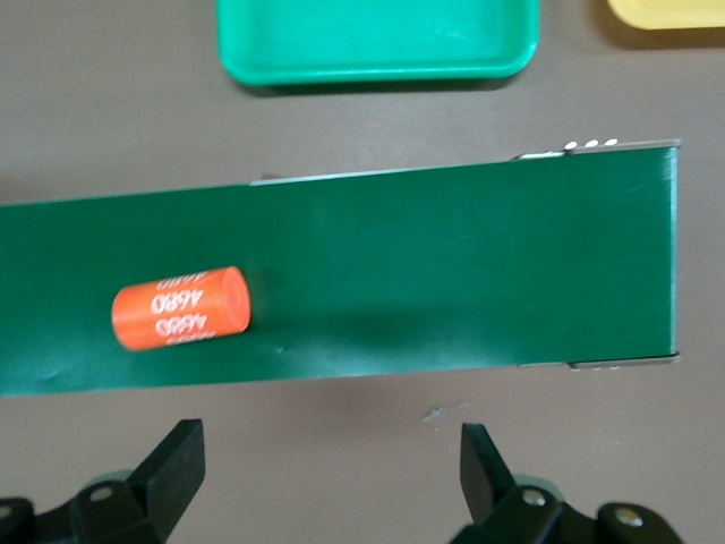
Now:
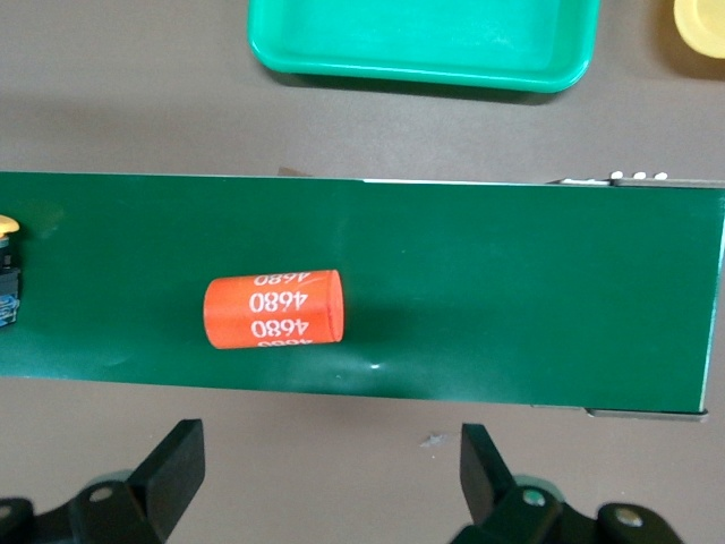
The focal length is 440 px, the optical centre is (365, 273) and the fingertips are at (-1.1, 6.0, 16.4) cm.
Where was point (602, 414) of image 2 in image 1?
[583, 366]
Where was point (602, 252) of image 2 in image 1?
[563, 217]
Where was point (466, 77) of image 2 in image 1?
[424, 71]
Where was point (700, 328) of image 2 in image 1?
[662, 278]
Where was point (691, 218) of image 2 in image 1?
[641, 176]
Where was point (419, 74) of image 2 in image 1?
[381, 73]
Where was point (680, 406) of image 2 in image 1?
[652, 351]
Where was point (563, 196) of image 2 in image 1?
[522, 170]
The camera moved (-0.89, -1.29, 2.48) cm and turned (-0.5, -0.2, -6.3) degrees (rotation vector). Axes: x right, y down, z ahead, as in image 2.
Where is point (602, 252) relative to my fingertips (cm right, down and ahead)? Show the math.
Same point in image 1: (563, 217)
Lens distortion: small
With the camera's turn undone = (563, 217) rotated by (0.5, 0.2, 6.3) degrees = (570, 235)
Shift in x = 570 - 602 = -32 px
Pixels from centre = 570 - 365 = 205 px
Depth = (focal length · move right - pixels from centre · move ahead) / shift = (440 · (-0.89) - 205 · 2.48) / (-32) = (-391.6 - 508.4) / (-32) = -900 / (-32) = 28.1 cm
Right of the camera ≈ 15.3 cm
Down from the camera ≈ -1.4 cm
Offset = (right, down, depth) - fingertips = (15.3, -1.4, 28.1) - (-1.1, 6.0, 16.4) = (16.4, -7.4, 11.7) cm
Between the fingers? no
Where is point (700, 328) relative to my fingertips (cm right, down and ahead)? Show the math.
Same point in image 1: (662, 278)
Lens distortion: small
With the camera's turn undone = (662, 278) rotated by (0.5, 0.2, 6.3) degrees = (662, 307)
Shift in x = 662 - 700 = -38 px
Pixels from centre = 662 - 365 = 297 px
Depth = (focal length · move right - pixels from centre · move ahead) / shift = (440 · (-0.89) - 297 · 2.48) / (-38) = (-391.6 - 736.56) / (-38) = -1128.16 / (-38) = 29.7 cm
Right of the camera ≈ 22.9 cm
Down from the camera ≈ 3.7 cm
Offset = (right, down, depth) - fingertips = (22.9, 3.7, 29.7) - (-1.1, 6.0, 16.4) = (24.0, -2.3, 13.3) cm
Between the fingers? no
